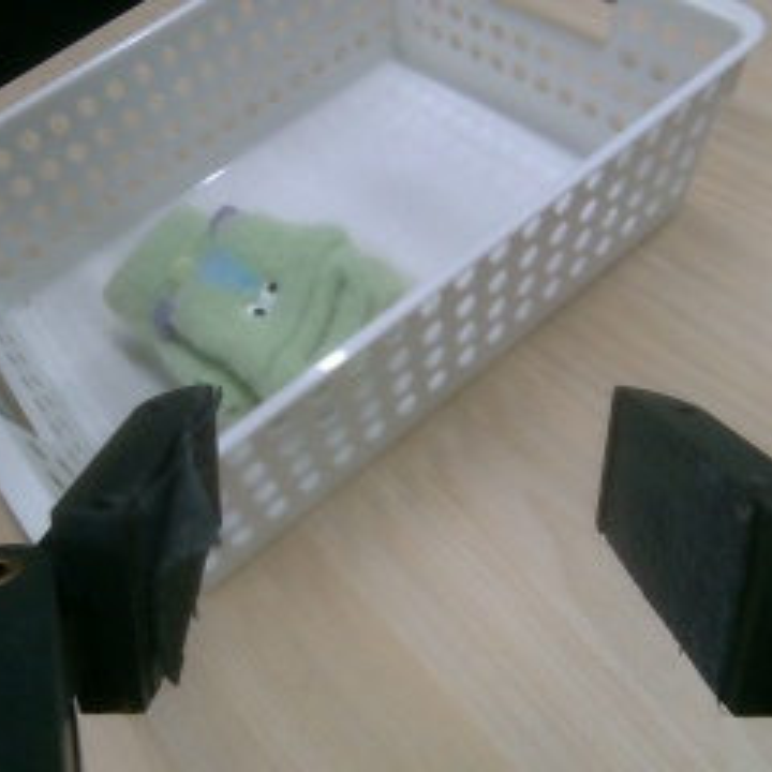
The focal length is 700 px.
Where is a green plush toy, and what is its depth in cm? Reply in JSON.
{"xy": [239, 287], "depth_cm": 27.2}
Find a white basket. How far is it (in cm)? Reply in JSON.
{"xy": [439, 123], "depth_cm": 36.6}
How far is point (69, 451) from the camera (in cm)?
26.1
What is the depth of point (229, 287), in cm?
27.2
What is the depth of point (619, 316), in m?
0.28
